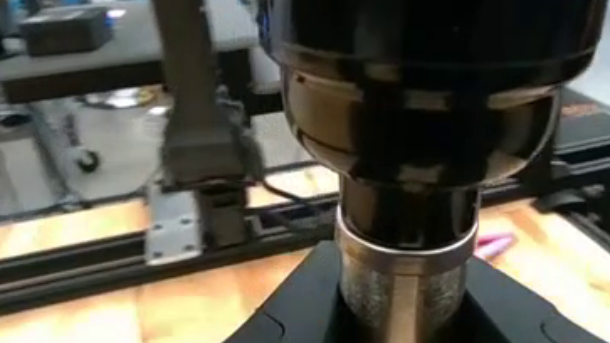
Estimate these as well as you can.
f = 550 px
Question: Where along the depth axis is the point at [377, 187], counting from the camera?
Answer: 70mm

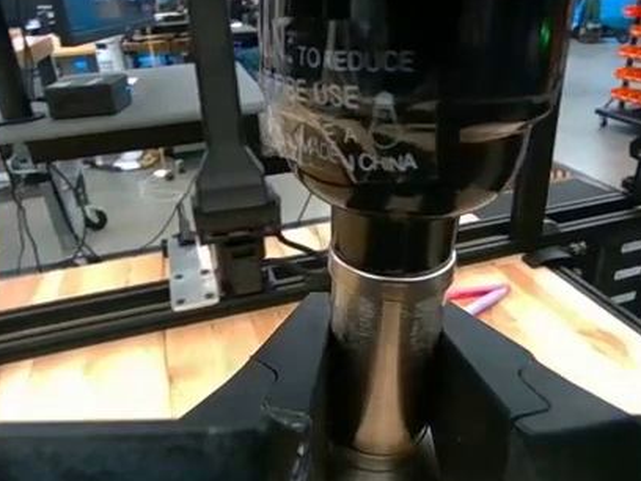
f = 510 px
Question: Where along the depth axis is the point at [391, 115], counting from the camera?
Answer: 61mm

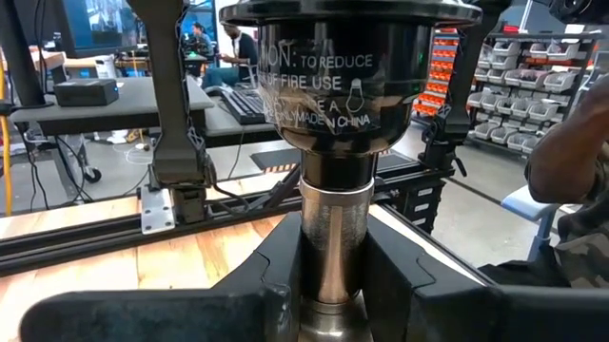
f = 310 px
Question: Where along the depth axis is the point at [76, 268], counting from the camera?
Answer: 383mm

